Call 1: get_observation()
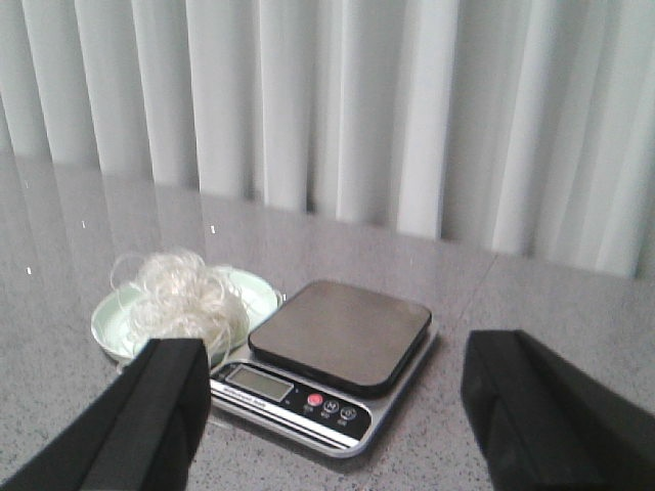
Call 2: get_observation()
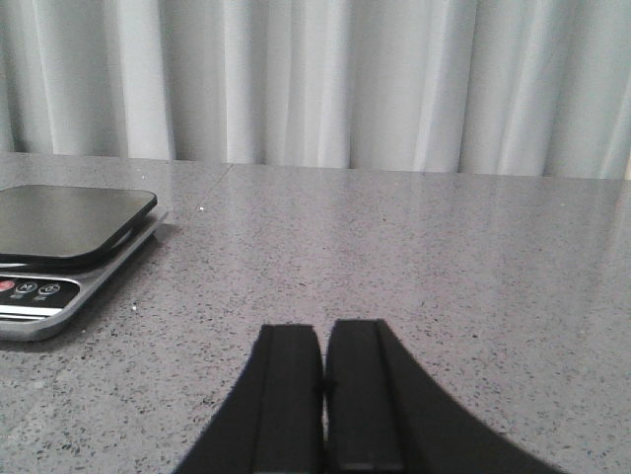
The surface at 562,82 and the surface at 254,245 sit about 50.5 cm from each other.
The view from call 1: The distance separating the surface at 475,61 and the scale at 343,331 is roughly 43.3 cm.
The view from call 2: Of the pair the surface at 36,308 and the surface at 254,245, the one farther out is the surface at 254,245.
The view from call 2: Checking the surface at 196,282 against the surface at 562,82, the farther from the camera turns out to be the surface at 562,82.
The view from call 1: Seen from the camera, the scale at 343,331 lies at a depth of 46.6 cm.
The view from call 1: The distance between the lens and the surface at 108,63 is 99.5 cm.
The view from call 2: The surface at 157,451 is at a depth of 23.4 cm.
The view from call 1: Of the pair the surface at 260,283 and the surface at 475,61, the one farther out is the surface at 475,61.
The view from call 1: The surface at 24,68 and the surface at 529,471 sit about 122.6 cm from each other.
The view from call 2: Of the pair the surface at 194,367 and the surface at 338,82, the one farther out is the surface at 338,82.
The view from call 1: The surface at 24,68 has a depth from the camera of 104.7 cm.
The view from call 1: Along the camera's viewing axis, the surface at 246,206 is 86.1 cm out.
